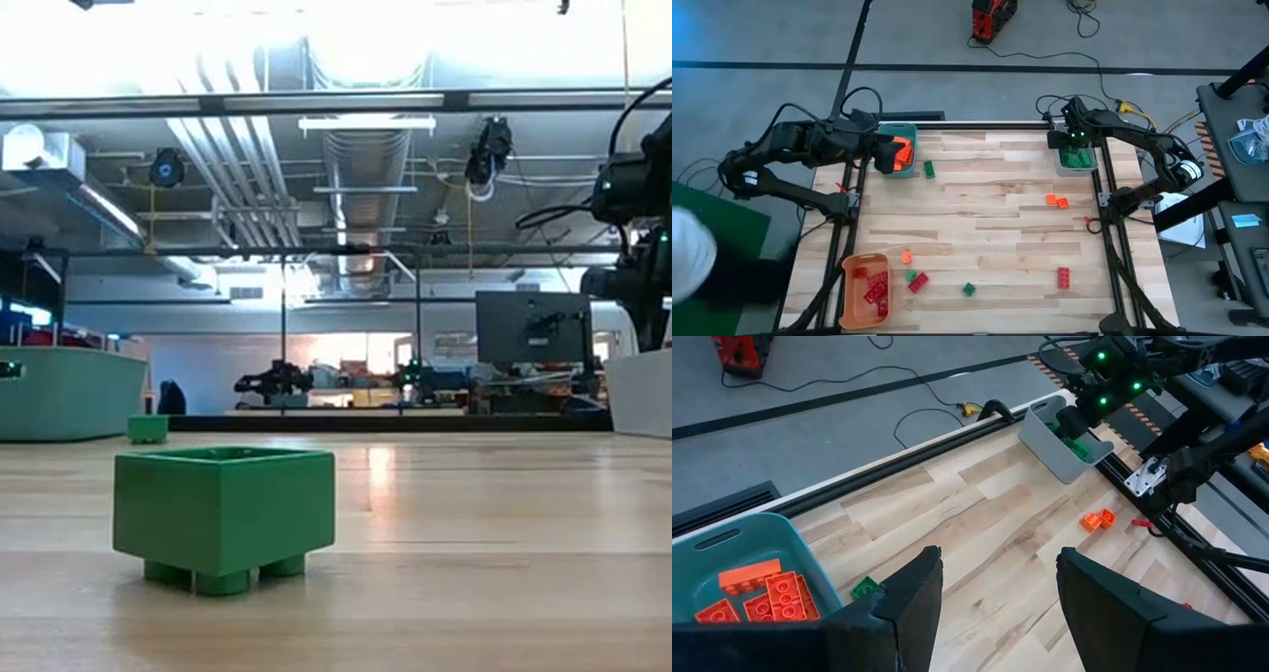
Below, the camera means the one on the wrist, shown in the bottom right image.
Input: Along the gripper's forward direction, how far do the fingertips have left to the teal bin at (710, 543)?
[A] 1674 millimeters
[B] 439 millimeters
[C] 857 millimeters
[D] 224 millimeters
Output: [D]
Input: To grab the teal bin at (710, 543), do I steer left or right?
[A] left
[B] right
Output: [A]
